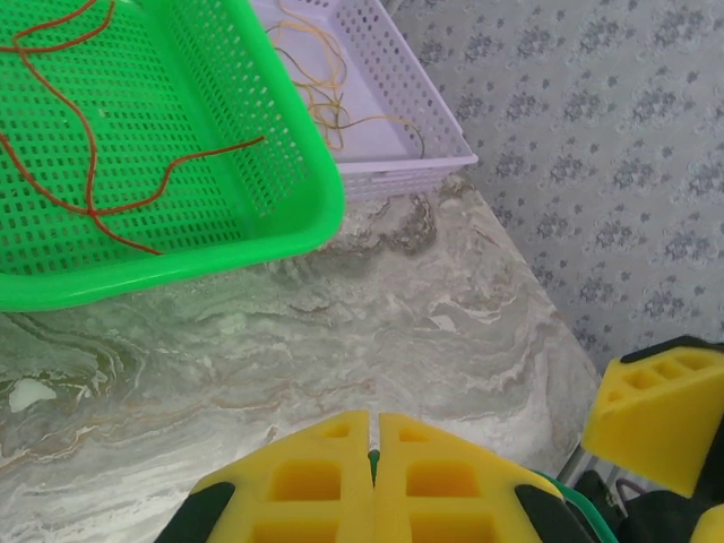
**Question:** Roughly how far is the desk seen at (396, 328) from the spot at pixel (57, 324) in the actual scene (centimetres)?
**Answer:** 28.0 cm.

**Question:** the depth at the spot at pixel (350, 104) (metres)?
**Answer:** 0.576 m.

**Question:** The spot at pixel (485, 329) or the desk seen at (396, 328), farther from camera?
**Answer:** The spot at pixel (485, 329).

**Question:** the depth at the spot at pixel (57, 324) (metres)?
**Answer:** 0.281 m.

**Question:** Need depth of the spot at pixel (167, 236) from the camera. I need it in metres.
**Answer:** 0.344 m.

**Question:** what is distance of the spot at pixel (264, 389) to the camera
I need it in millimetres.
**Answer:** 337 mm.

